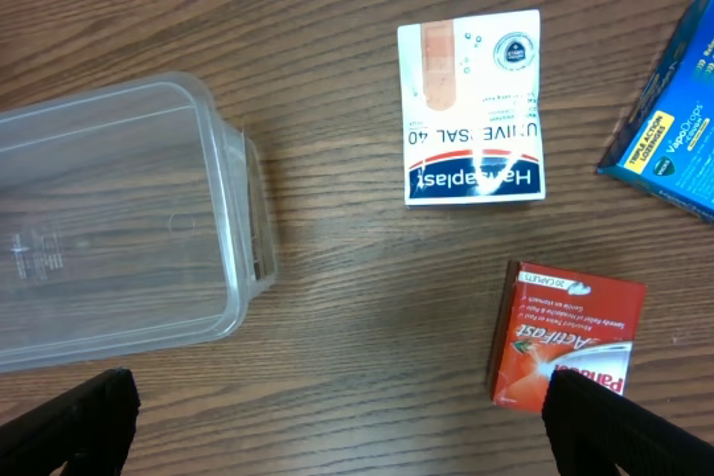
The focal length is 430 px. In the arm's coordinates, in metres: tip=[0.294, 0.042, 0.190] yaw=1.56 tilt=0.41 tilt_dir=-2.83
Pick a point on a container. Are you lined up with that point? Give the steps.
Container: at (93, 185)
Spot straight below the gripper: (375, 275)
Offset right in the picture ~ -0.217 m
Offset up in the picture ~ 0.062 m
Picture right, in the arm's axes = (cos(yaw), sin(yaw)) = (cos(1.56), sin(1.56)) = (0.011, 1.000)
Picture up, in the arm's axes = (-sin(yaw), cos(yaw)) = (-1.000, 0.011)
Move = offset right * picture right + offset up * picture up = -0.217 * (0.011, 1.000) + 0.062 * (-1.000, 0.011) = (-0.064, -0.216) m
Goal = tip + move = (0.294, 0.042) + (-0.064, -0.216) = (0.230, -0.174) m
Distance to move = sqrt((-0.064)**2 + (-0.216)**2) = 0.225 m
Lined up (within 0.02 m)? 0.225 >= 0.02, so no
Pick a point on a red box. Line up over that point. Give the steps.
Red box: at (569, 310)
Spot straight below the gripper: (375, 275)
Offset right in the picture ~ 0.112 m
Offset up in the picture ~ -0.014 m
Picture right, in the arm's axes = (cos(yaw), sin(yaw)) = (cos(1.56), sin(1.56)) = (0.011, 1.000)
Picture up, in the arm's axes = (-sin(yaw), cos(yaw)) = (-1.000, 0.011)
Move = offset right * picture right + offset up * picture up = 0.112 * (0.011, 1.000) + (-0.014) * (-1.000, 0.011) = (0.015, 0.112) m
Goal = tip + move = (0.294, 0.042) + (0.015, 0.112) = (0.309, 0.154) m
Distance to move = sqrt(0.015**2 + 0.112**2) = 0.113 m
Lined up before moving (within 0.02 m)? 0.113 >= 0.02, so no
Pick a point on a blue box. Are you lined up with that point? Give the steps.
Blue box: at (684, 152)
Spot straight below the gripper: (375, 275)
Offset right in the picture ~ 0.170 m
Offset up in the picture ~ 0.076 m
Picture right, in the arm's axes = (cos(yaw), sin(yaw)) = (cos(1.56), sin(1.56)) = (0.011, 1.000)
Picture up, in the arm's axes = (-sin(yaw), cos(yaw)) = (-1.000, 0.011)
Move = offset right * picture right + offset up * picture up = 0.170 * (0.011, 1.000) + 0.076 * (-1.000, 0.011) = (-0.074, 0.171) m
Goal = tip + move = (0.294, 0.042) + (-0.074, 0.171) = (0.220, 0.213) m
Distance to move = sqrt((-0.074)**2 + 0.171**2) = 0.186 m
Lined up (within 0.02 m)? 0.186 >= 0.02, so no
